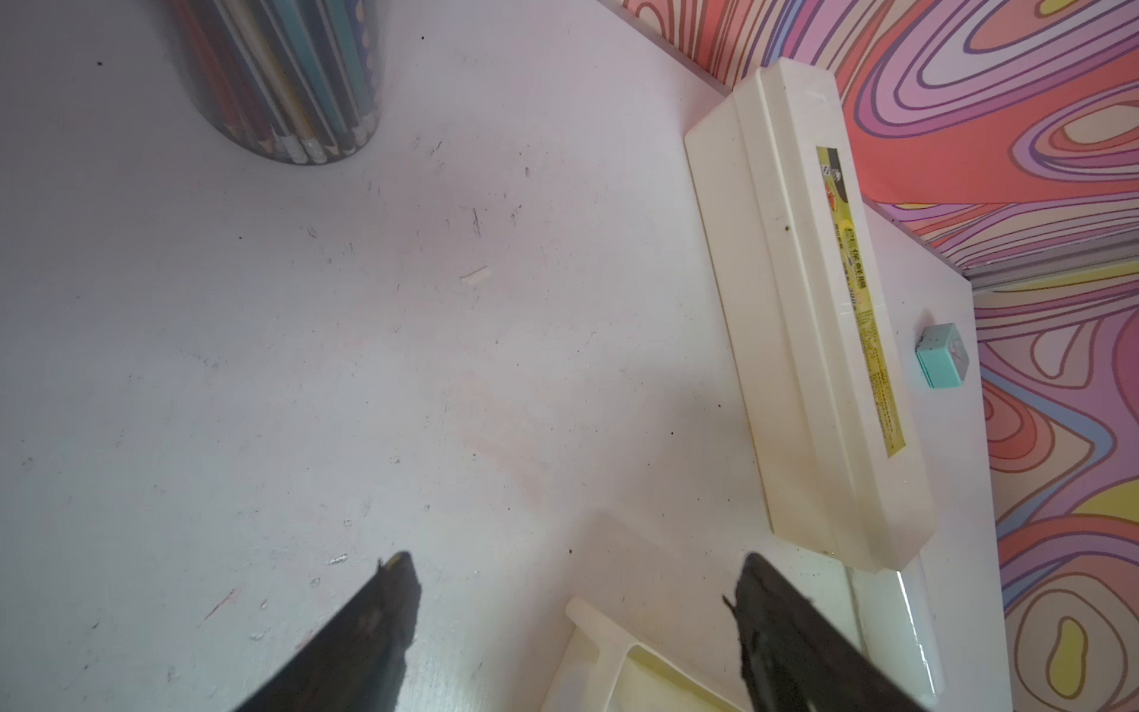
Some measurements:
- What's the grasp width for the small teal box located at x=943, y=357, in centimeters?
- Roughly 6 cm.
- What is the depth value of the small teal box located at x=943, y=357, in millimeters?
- It's about 492 mm away.
